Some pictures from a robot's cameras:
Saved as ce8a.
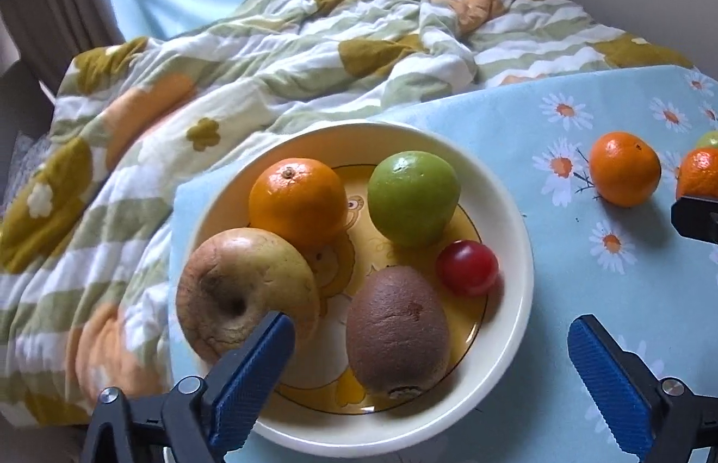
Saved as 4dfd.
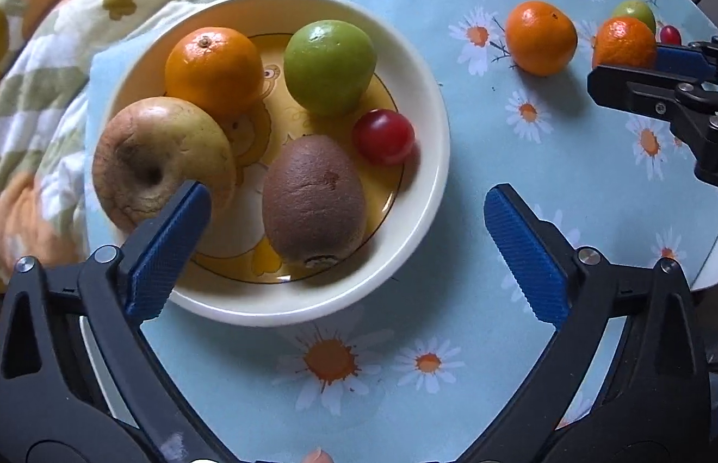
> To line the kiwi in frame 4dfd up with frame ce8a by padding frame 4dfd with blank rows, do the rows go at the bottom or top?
top
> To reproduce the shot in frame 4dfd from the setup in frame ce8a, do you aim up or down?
down
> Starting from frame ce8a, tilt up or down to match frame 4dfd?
down
